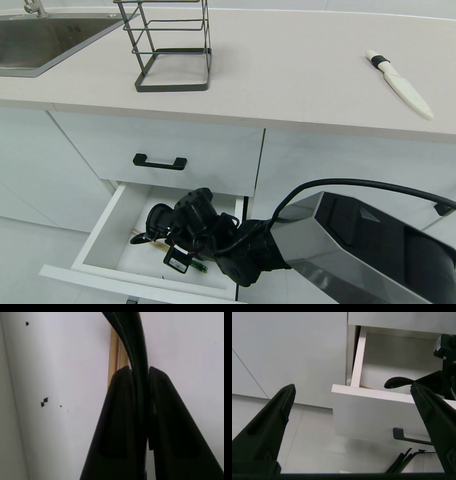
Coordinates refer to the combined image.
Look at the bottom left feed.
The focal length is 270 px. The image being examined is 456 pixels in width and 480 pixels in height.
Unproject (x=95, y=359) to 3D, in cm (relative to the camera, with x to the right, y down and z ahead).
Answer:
(-1.3, -2.9, 21.5)

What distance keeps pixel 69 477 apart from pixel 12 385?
8.4 centimetres

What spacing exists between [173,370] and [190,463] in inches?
5.75

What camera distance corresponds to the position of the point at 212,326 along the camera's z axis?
0.707 ft

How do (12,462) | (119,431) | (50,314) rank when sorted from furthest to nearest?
(50,314), (12,462), (119,431)

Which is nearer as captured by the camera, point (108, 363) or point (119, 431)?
point (119, 431)

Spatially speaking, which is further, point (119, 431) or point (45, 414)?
point (45, 414)

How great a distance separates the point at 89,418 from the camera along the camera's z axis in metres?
0.212

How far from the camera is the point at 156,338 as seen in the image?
0.709 feet

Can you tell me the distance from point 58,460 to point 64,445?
1.2 centimetres

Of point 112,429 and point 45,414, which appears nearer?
point 112,429

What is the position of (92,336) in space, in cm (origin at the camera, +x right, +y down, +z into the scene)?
(-1.6, -4.8, 21.7)

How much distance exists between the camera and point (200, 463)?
0.076 m

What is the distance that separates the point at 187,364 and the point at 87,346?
0.269 ft

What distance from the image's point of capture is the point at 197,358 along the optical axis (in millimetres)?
214

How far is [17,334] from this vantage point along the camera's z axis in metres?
0.218

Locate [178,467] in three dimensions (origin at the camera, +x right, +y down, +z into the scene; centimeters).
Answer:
(1.9, 2.0, 7.5)

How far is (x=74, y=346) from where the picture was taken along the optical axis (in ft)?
0.711

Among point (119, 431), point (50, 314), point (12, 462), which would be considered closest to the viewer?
point (119, 431)

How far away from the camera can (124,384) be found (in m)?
0.105

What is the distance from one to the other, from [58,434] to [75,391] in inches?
1.44

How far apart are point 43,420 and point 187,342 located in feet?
0.428

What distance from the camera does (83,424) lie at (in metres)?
0.212
